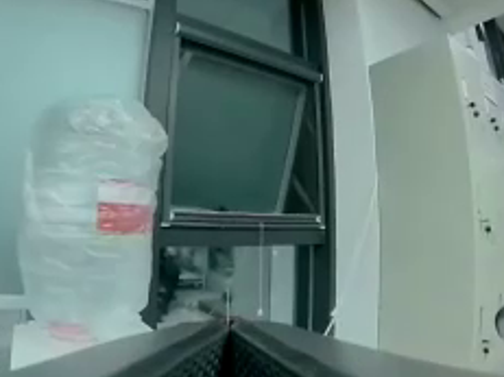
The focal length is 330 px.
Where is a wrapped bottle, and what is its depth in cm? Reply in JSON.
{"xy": [92, 210], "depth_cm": 54.5}
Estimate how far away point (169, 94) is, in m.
1.254
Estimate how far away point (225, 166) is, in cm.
146.0
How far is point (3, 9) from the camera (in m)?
1.039
